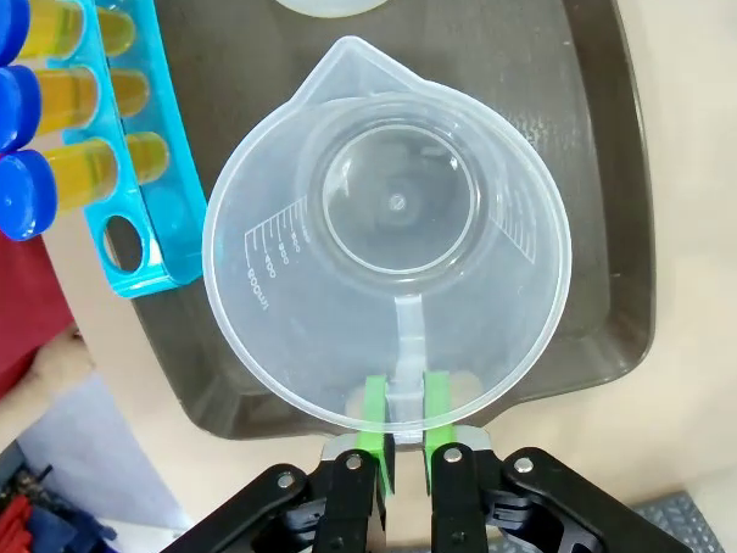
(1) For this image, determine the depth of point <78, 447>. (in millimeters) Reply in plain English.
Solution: The distance between the lens and point <78, 447> is 1744 mm.
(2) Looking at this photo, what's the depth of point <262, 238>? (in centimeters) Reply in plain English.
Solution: From where the picture was taken, point <262, 238> is about 13.8 cm away.
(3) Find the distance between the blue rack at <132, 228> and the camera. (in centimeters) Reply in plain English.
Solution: The blue rack at <132, 228> appears at a camera distance of 19.4 cm.
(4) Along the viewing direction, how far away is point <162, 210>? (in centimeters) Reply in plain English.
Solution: Relative to the camera, point <162, 210> sits at a depth of 19.5 cm.
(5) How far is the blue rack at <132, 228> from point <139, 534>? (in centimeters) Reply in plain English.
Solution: Point <139, 534> lies at a distance from the blue rack at <132, 228> of about 257.4 cm.
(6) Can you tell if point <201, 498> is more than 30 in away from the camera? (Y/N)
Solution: N
